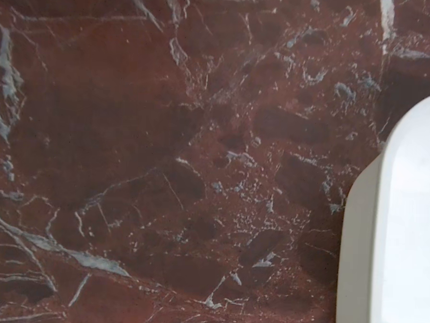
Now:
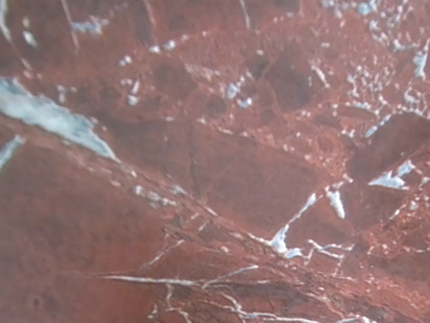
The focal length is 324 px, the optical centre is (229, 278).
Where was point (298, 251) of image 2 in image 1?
[219, 304]
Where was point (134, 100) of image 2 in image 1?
[135, 250]
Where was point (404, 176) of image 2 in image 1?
[271, 259]
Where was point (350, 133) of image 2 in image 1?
[238, 244]
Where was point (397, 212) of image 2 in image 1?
[270, 278]
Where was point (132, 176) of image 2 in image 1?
[137, 282]
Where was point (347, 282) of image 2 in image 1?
[248, 316]
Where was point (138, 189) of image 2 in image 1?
[140, 287]
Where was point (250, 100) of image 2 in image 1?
[187, 239]
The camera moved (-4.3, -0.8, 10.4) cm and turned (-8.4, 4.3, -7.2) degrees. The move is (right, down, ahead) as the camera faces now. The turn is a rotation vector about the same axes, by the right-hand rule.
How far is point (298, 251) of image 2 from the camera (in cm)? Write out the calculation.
Same point in image 1: (219, 304)
Lens distortion: small
With the camera's turn undone = (219, 304) rotated by (8.4, -4.3, 7.2) degrees = (194, 254)
Parallax in x = 194 - 298 = -104 px
Pixels from centre = 194 - 229 = -35 px
Depth = (focal length × move right - pixels from centre × move ahead) / parallax = (324 × (-4.3) - (-35) × 10.4) / (-104) = (-1393.2 - (-364)) / (-104) = -1029.2 / (-104) = 9.9 cm
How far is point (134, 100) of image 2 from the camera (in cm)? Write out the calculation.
Same point in image 1: (135, 250)
Lens distortion: small, but non-square pixels can throw off triangulation
Estimated depth ≈ 8.8 cm
